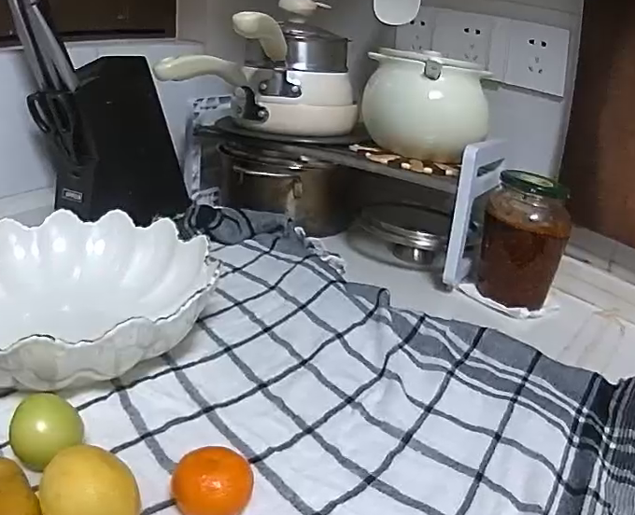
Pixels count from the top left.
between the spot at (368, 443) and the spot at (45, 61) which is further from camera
spot at (45, 61)
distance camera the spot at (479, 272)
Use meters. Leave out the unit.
0.670
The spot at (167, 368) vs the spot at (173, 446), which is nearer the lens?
spot at (173, 446)
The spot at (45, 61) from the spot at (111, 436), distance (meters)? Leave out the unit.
0.450
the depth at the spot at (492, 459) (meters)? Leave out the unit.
0.384
